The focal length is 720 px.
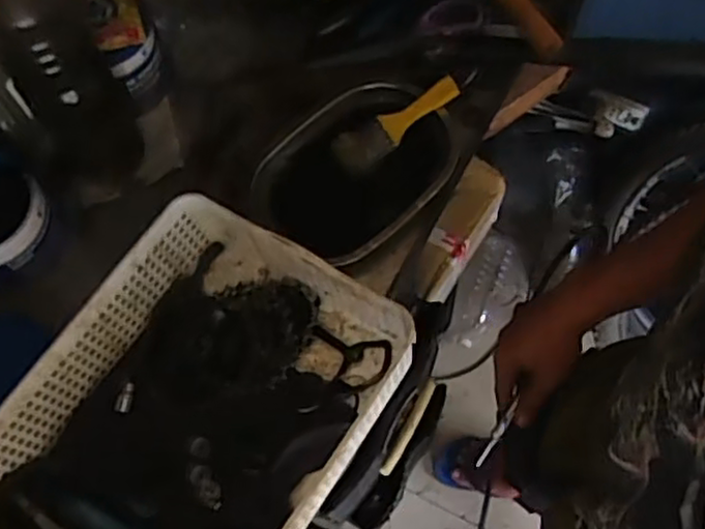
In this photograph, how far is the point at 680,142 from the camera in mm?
1114

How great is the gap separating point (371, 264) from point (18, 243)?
30.9 centimetres

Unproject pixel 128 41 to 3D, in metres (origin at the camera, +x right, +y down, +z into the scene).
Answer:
(-0.208, -0.209, 0.708)

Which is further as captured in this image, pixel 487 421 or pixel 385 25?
pixel 487 421

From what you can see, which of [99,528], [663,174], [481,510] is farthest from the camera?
[481,510]

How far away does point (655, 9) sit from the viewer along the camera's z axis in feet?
3.22

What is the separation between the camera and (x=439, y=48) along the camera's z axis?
0.74 metres

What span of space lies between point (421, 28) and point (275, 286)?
1.010 feet

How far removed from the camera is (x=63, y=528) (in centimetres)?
59.4

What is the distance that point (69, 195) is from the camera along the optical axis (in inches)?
28.59

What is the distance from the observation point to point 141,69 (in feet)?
2.40

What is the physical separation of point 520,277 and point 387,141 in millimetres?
910

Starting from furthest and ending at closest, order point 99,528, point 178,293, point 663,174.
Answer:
point 663,174 → point 178,293 → point 99,528

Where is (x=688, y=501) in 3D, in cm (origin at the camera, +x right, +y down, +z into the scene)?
(15.3, 10.8, 31.2)

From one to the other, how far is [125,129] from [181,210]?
0.10m

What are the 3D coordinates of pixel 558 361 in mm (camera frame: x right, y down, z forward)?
(196, 93, 667)

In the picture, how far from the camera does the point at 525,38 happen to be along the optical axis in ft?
2.49

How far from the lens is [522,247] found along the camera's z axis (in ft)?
5.00

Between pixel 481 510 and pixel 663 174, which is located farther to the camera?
pixel 481 510

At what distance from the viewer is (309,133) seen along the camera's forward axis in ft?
2.39

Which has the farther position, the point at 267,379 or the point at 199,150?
the point at 199,150

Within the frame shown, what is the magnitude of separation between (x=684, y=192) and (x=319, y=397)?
919 millimetres

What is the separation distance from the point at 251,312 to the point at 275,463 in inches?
5.31
